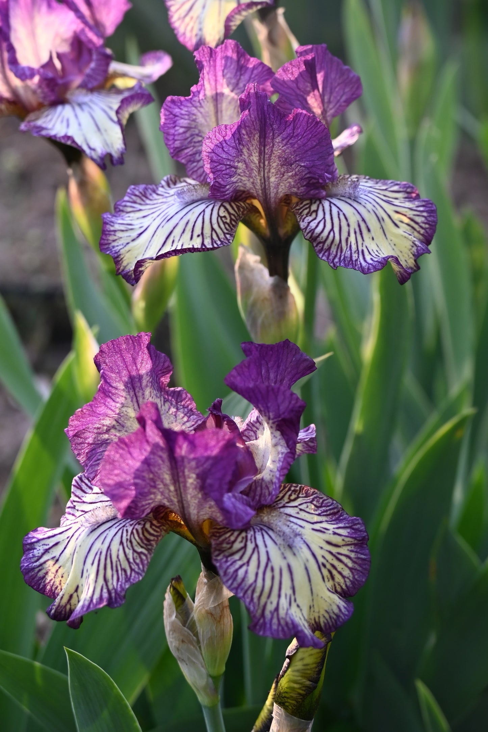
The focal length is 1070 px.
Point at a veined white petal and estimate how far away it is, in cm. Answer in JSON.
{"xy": [368, 224], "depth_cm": 40.3}
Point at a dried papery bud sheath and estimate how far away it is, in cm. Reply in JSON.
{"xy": [187, 643], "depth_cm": 38.0}
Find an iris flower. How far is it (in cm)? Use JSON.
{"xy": [200, 494], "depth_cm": 34.7}
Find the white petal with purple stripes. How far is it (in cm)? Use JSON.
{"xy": [296, 564], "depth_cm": 34.3}
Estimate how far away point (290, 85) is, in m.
0.415
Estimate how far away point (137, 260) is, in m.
0.395
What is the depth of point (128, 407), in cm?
37.2
